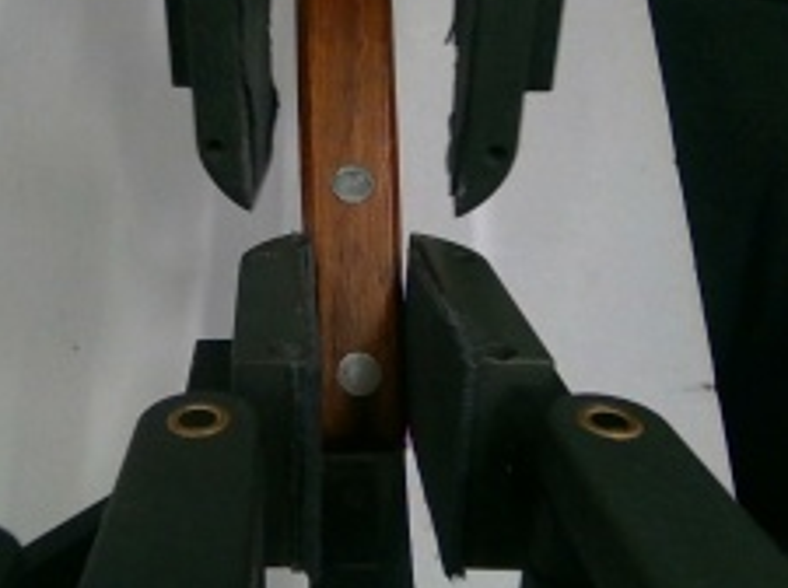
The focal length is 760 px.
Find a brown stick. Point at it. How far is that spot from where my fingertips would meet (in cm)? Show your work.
Where the fingertips would meet: pixel (355, 302), depth ~ 11.4 cm
Brown stick: pixel (348, 138), depth ~ 9.4 cm
Ahead = object depth - fingertip depth = 9.4 - 11.4 = -2.0 cm
Right of the fingertips ~ -0.2 cm
Down from the fingertips ~ -2.2 cm
Straight-line distance = sqrt(ahead**2 + right**2 + down**2) = sqrt((-2.0)**2 + (-0.2)**2 + (-2.2)**2) = 3.0 cm
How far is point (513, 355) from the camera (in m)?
0.07
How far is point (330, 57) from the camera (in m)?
0.10
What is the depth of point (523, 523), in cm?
7.3
